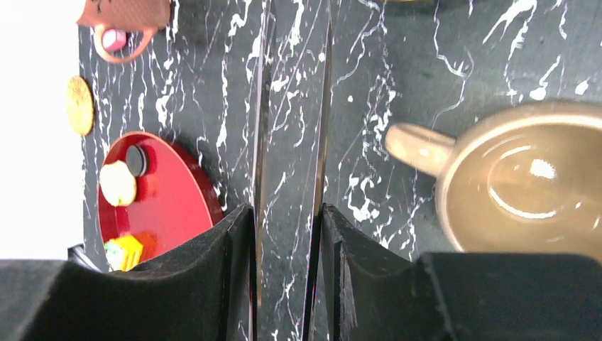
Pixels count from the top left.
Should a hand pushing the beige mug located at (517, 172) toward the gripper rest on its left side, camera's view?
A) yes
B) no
B
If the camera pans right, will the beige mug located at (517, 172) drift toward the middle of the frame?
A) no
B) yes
B
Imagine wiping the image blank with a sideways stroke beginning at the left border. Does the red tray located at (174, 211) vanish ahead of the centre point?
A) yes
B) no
A
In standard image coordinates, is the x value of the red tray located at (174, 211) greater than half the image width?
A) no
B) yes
A
